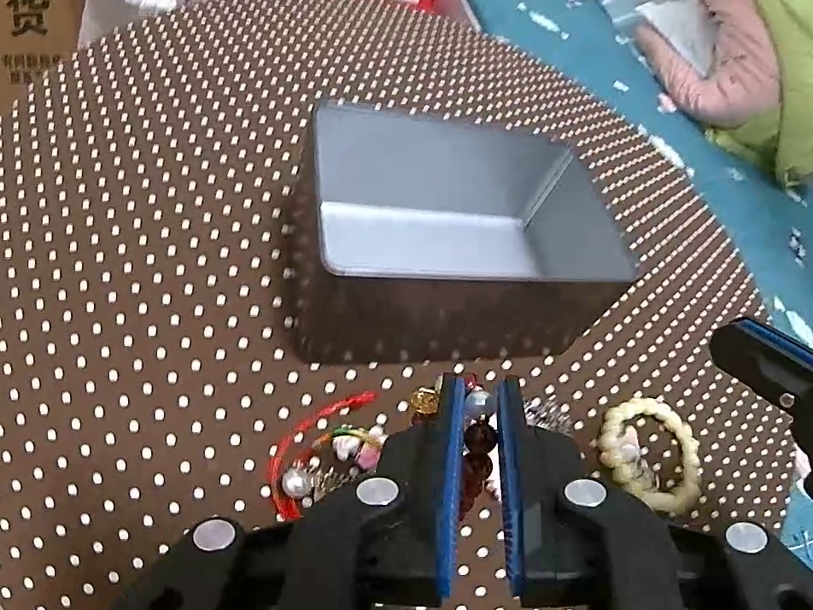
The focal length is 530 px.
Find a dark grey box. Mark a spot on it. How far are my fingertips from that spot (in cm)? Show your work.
Where the fingertips would meet: pixel (477, 395), depth ≈ 13.1 cm
Dark grey box: pixel (437, 237), depth ≈ 29.1 cm
Forward = object depth − fingertip depth = 29.1 − 13.1 = 16.0 cm
Right of the fingertips ≈ -2.2 cm
Down from the fingertips ≈ -4.6 cm
Total distance = √(forward² + right² + down²) = √(16.0² + (-2.2)² + (-4.6)²) = 16.8 cm
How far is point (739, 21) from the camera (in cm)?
121.0
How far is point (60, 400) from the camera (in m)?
0.155
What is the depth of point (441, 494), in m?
0.076
